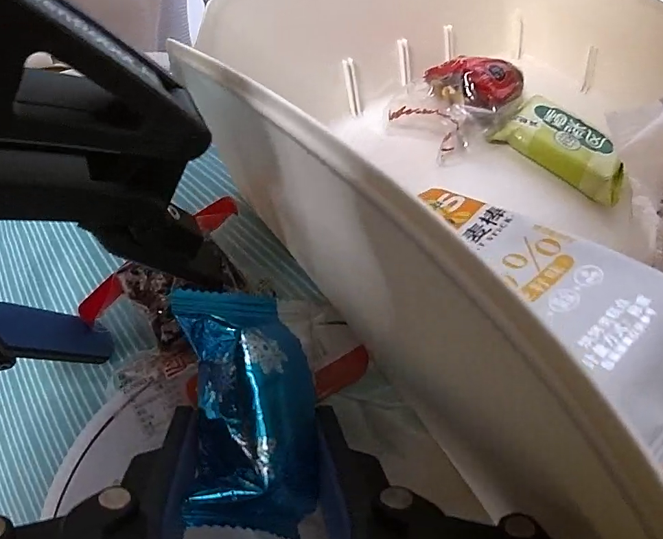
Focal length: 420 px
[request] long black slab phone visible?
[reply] No.
[request] Where in the image can you see the blue foil packet?
[reply] (252, 419)
[request] Locate a cream basket with one point.
[reply] (388, 261)
[request] Can you estimate how far the surface at (412, 330) is from the surface at (398, 76)?
[reply] They're about 17.8 centimetres apart.
[request] How far back from the lens is the red sweet seen at (478, 83)?
[reply] Somewhere near 18.1 centimetres.
[request] Is a green packet visible?
[reply] Yes.
[request] What's the z-distance of the surface at (487, 389) from the camera?
[reply] I'd say 6.6 centimetres.
